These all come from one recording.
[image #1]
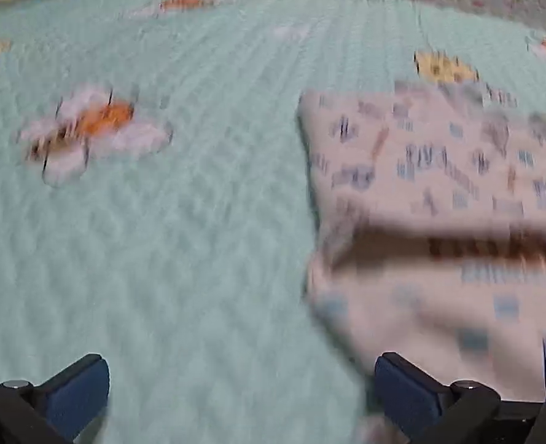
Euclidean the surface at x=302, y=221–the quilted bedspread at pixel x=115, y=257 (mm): 95
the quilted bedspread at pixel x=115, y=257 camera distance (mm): 210
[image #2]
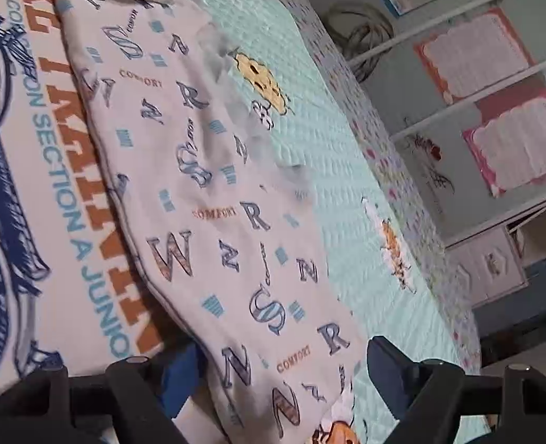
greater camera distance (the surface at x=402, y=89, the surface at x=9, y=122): surface at x=402, y=89
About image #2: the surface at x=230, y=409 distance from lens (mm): 159
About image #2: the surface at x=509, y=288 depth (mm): 2044
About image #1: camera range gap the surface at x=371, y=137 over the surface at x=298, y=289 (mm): 75
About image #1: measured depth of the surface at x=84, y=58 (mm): 442
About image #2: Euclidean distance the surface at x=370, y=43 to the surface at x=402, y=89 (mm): 372
